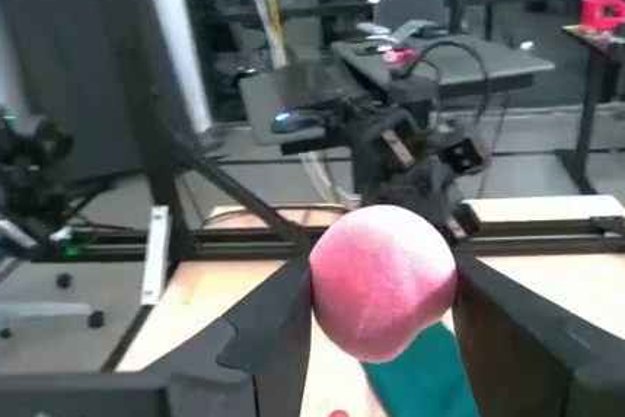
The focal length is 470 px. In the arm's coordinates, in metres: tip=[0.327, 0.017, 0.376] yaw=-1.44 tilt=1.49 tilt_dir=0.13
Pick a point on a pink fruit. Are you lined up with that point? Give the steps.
Pink fruit: at (380, 282)
Where the gripper would land if lowered vertically: (388, 274)
Offset right in the picture ≈ -0.002 m
Offset up in the picture ≈ -0.011 m
Picture right, in the arm's axes = (cos(yaw), sin(yaw)) = (cos(-1.44), sin(-1.44)) = (0.130, -0.991)
Picture up, in the arm's axes = (-sin(yaw), cos(yaw)) = (0.991, 0.130)
Move = offset right * picture right + offset up * picture up = -0.002 * (0.130, -0.991) + (-0.011) * (0.991, 0.130) = (-0.011, 0.001) m
Goal = tip + move = (0.327, 0.017) + (-0.011, 0.001) = (0.316, 0.018) m
Length of the move = sqrt((-0.011)^2 + 0.001^2) = 0.011 m
Lined up (within 0.02 m)? 0.011 < 0.02, so yes
